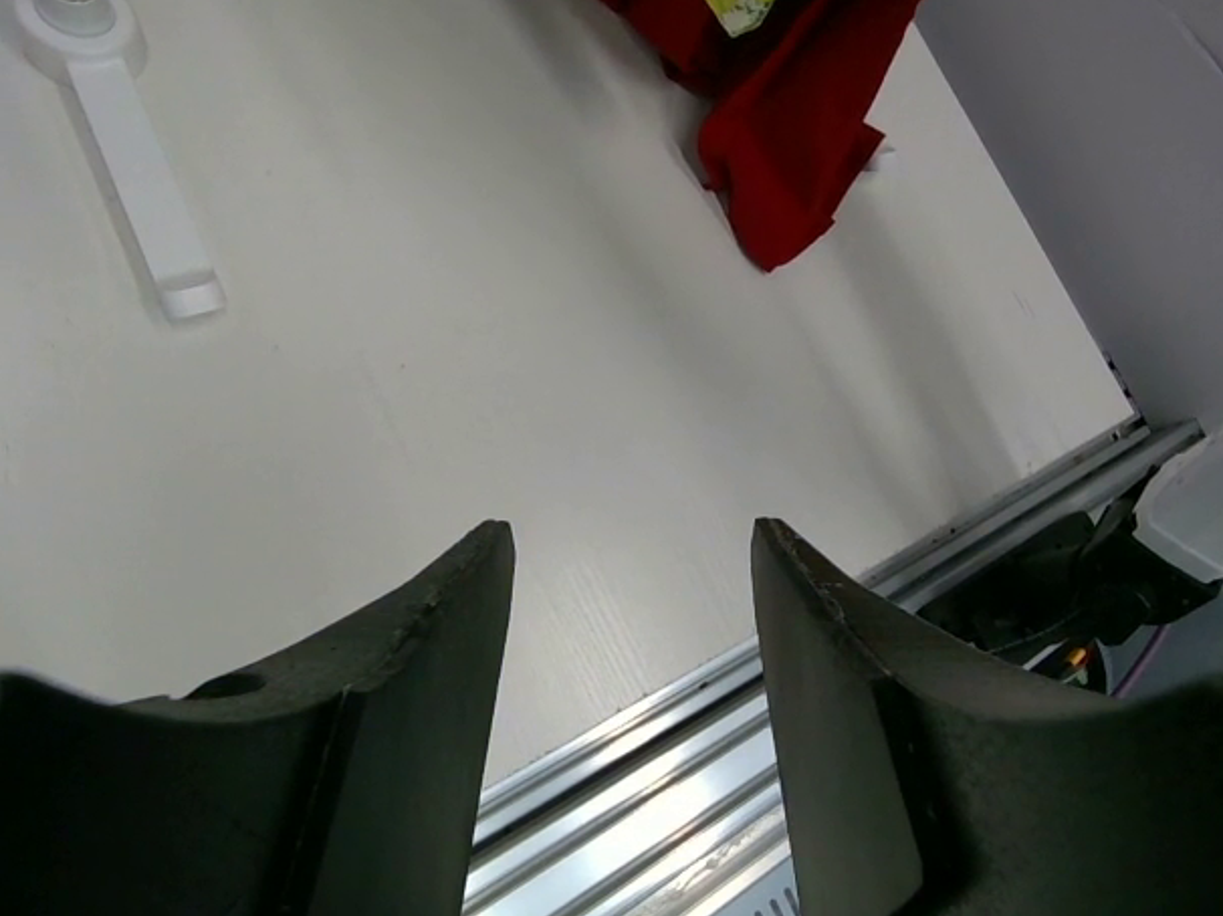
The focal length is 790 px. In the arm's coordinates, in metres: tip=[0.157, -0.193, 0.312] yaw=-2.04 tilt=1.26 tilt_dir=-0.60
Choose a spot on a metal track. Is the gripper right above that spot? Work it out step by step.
Metal track: at (648, 820)
Spot straight below the gripper: (422, 663)
Error right in the image: about 0.130 m
Error up in the image: about -0.081 m
Image right, in the arm's axes = (cos(yaw), sin(yaw)) = (cos(-2.04), sin(-2.04)) = (-0.452, -0.892)
Image up, in the arm's axes = (-sin(yaw), cos(yaw)) = (0.892, -0.452)
Move = error right * image right + error up * image up = 0.130 * (-0.452, -0.892) + (-0.081) * (0.892, -0.452) = (-0.131, -0.079) m
Target = tip + move = (0.157, -0.193) + (-0.131, -0.079) = (0.026, -0.272) m
Length of the move = sqrt((-0.131)^2 + (-0.079)^2) = 0.153 m
Lined up (within 0.02 m)? 0.153 >= 0.02, so no
